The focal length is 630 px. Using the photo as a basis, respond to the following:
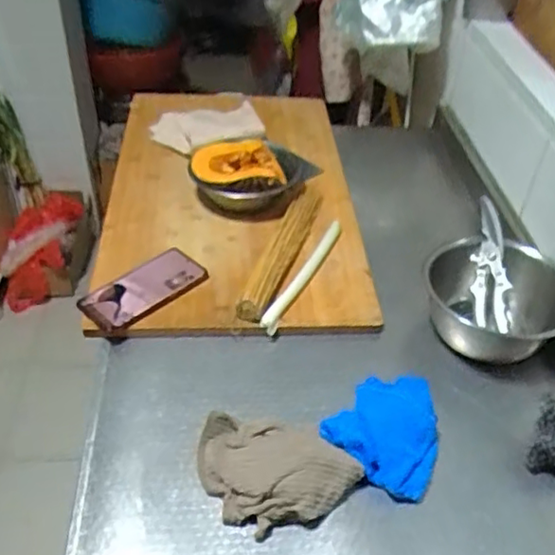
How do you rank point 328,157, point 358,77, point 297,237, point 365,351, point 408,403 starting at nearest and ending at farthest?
1. point 408,403
2. point 365,351
3. point 297,237
4. point 328,157
5. point 358,77

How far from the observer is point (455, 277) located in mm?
835

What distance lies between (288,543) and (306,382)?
7.56 inches

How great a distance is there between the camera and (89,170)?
2.08 m

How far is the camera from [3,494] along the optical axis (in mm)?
1512

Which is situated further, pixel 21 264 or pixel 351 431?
pixel 21 264

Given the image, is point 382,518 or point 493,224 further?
point 493,224

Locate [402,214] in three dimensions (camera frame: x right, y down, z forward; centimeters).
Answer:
(23.5, -11.8, 116.1)

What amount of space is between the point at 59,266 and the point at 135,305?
114.2cm

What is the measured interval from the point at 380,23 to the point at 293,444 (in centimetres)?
83.8

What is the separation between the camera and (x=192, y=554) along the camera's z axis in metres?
0.60

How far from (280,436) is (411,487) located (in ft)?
0.48

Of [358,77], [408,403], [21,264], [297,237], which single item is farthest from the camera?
[21,264]

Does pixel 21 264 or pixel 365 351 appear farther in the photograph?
pixel 21 264

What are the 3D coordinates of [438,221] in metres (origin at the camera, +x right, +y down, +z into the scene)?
(0.293, -0.102, 1.123)

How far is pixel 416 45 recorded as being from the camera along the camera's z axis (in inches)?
46.91

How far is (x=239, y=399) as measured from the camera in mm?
734

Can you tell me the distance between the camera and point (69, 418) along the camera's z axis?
1571mm

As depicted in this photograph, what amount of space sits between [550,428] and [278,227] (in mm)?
459

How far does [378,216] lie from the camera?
3.874 feet

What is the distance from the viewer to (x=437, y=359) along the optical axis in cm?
78.2

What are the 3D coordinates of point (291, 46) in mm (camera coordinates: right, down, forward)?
(39, -657, 1782)

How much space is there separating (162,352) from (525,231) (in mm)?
575
